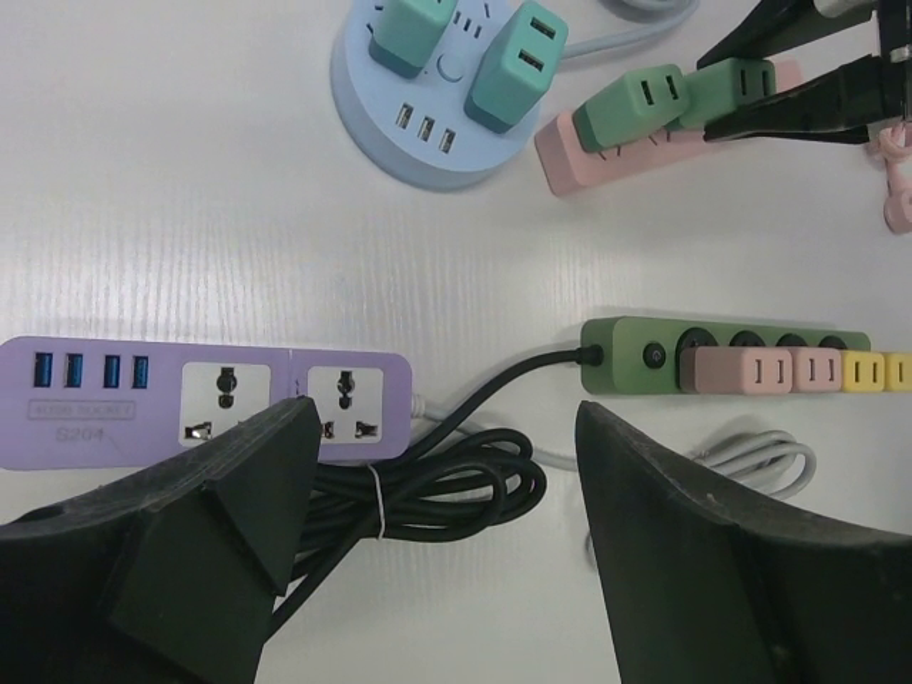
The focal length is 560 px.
How much is the width of the green plug located at (647, 99)? Round it. Answer in a sentence.

To fit around the green plug located at (647, 99), the fingers should spread 3 centimeters.

What is the depth value of the green plug located at (647, 99)? Round it. Answer in a sentence.

In this image, the depth of the green plug located at (647, 99) is roughly 28 centimeters.

Which is nearer to the camera, would you say: the pink power strip located at (574, 170) or the purple power strip located at (54, 426)? Answer in a sentence.

Comparing how far the pink power strip located at (574, 170) and the purple power strip located at (54, 426) are from the camera, the nearer is the purple power strip.

